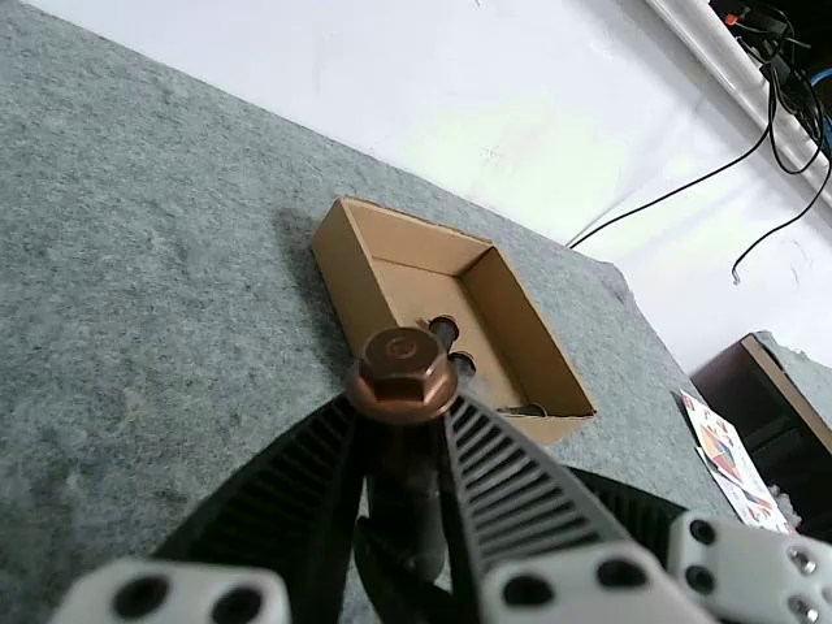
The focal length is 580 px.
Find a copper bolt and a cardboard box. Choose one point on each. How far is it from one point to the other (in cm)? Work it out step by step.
Copper bolt: pixel (403, 377), depth ≈ 10.5 cm
Cardboard box: pixel (399, 269), depth ≈ 41.2 cm
Difference across the image ≈ 4.3 cm
Depth difference = 41.2 - 10.5 = 30.7 cm
Distance = √(difference across the image² + depth difference²) = √(4.3² + 30.7²) = 31.0 cm
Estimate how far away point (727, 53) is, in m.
0.57
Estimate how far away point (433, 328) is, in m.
0.37
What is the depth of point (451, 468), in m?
0.10
